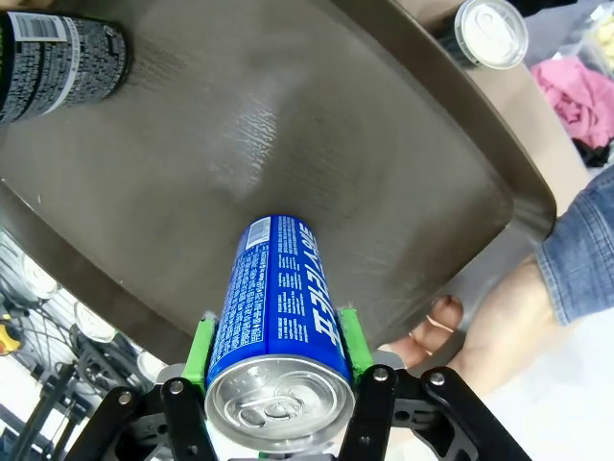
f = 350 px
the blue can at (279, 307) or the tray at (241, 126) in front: the blue can
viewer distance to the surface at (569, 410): 103 cm
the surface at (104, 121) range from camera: 19 cm
